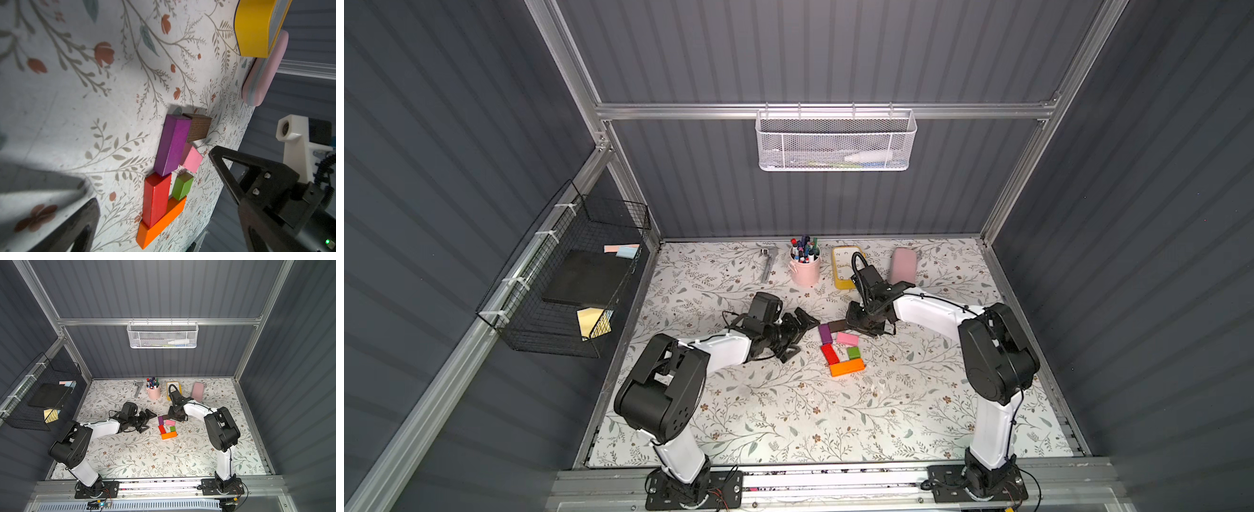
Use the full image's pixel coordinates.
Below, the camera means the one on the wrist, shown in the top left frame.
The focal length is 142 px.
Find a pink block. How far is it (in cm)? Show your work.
Pixel: (191, 158)
Edge pixels: (185, 168), (195, 148)
Apparent size = sqrt((195 - 185)^2 + (168 - 148)^2) = 22 px
Real size ≈ 2.7 cm
Depth = focal length * real size / apparent size = 142 * 2.7 / 22 = 17.4 cm
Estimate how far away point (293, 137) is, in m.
0.17
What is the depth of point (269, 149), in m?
0.60
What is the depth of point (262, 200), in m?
0.14
